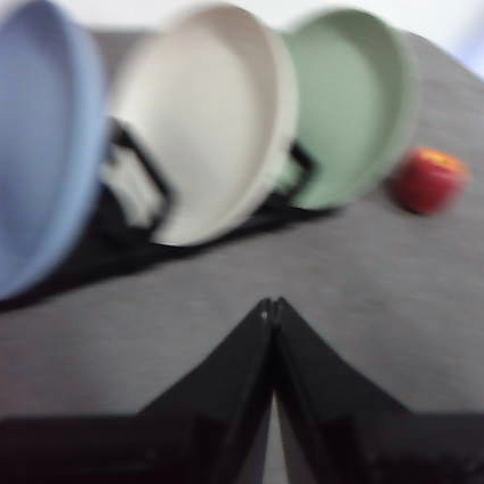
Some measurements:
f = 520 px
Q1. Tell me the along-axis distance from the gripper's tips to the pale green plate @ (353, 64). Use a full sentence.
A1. Along where the gripper points, the separation between its tips and the pale green plate @ (353, 64) is 41.5 centimeters.

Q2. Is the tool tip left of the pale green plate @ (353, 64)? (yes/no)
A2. yes

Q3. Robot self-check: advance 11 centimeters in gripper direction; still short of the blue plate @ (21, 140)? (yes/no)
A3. yes

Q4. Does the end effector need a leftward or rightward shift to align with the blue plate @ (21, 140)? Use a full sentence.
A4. The blue plate @ (21, 140) is positioned to the gripper's left.

